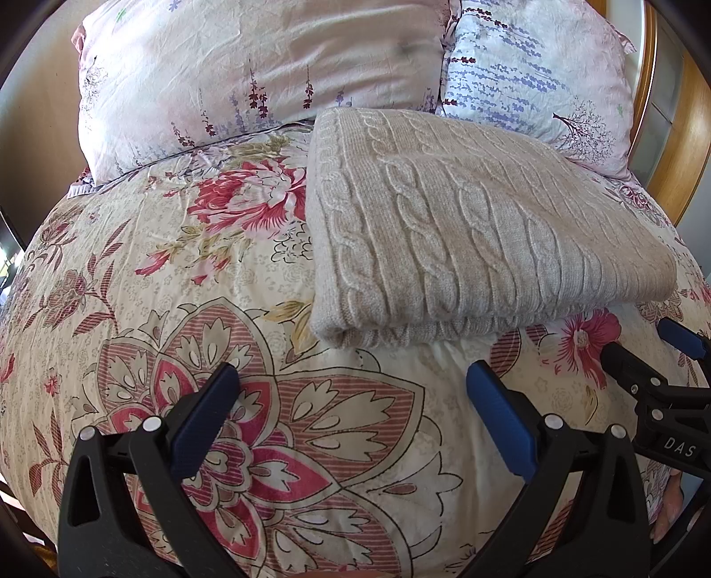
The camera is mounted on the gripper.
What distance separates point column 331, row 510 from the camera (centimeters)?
7.6 centimetres.
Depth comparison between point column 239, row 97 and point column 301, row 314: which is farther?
Point column 239, row 97.
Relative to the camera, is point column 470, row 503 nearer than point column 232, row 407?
Yes.
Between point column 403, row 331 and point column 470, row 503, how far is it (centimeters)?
7.7 centimetres.
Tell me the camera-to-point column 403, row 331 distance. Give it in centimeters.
11.1 centimetres.
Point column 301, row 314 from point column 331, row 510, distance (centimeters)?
8.9 centimetres.
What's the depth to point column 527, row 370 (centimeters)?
10.8 centimetres.
